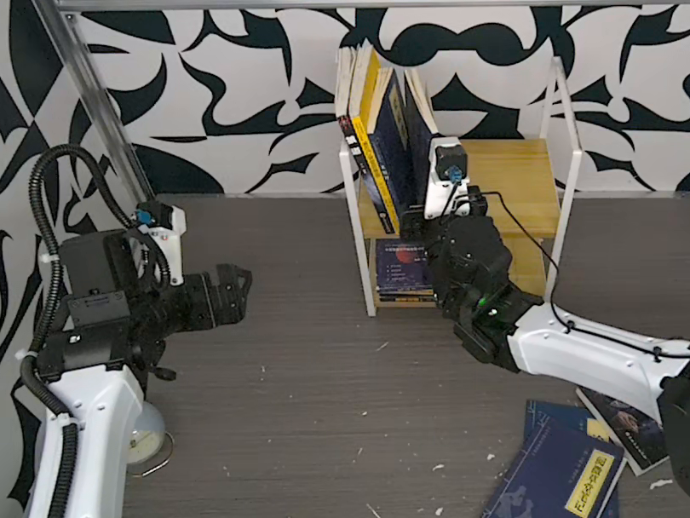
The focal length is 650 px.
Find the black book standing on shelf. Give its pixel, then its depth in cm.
(351, 138), 77.4 cm
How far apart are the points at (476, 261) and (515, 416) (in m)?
0.389
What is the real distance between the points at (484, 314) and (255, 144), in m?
0.674
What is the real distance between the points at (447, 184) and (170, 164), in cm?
75.1
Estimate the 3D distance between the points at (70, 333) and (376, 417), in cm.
48.7
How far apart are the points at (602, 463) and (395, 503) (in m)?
0.284
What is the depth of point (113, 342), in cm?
54.4
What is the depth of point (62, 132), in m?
1.037
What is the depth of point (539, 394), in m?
0.966
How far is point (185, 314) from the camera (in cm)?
70.5
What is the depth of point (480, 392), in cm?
97.6
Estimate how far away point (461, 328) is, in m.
0.684
